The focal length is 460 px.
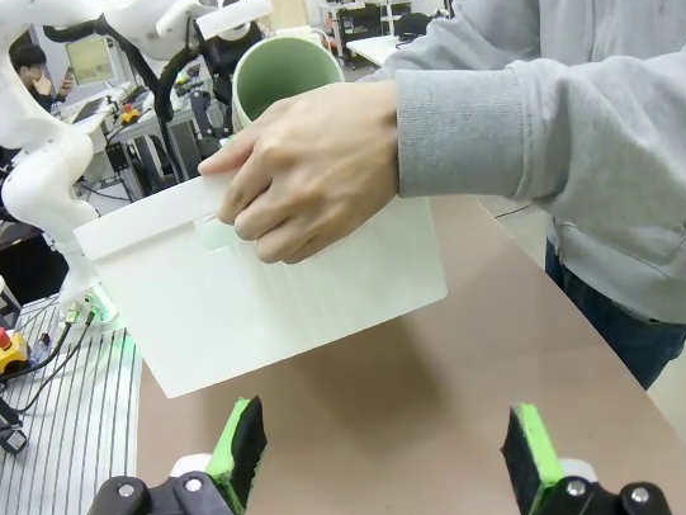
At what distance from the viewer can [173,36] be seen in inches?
18.09

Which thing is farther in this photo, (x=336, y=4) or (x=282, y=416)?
(x=336, y=4)

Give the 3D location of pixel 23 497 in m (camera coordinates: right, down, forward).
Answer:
(-0.572, 0.421, 0.586)

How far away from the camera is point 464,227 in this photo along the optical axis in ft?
2.441

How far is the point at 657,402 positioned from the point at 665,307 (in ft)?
3.659

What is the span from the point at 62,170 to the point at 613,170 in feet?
2.778

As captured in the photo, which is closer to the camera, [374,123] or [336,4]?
[374,123]

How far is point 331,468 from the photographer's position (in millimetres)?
450

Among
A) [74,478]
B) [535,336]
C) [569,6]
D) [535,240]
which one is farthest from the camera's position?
[535,240]

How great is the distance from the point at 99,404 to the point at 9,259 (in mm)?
1850

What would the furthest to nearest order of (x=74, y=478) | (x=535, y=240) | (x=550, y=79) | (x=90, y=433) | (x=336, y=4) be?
(x=336, y=4), (x=535, y=240), (x=90, y=433), (x=74, y=478), (x=550, y=79)

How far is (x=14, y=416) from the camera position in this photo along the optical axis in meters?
0.587

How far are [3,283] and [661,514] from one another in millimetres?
1330

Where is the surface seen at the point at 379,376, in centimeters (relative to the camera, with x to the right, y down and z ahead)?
(4.4, 14.3, 53.7)

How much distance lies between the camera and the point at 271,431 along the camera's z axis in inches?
19.63

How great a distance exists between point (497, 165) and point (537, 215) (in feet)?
7.391

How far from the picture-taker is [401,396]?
0.509 meters

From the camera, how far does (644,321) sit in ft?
1.828

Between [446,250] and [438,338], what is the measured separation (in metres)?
0.182

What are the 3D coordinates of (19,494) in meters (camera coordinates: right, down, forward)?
(-0.587, 0.419, 0.593)

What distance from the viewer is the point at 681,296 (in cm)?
49.1

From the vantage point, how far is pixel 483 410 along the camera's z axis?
471mm
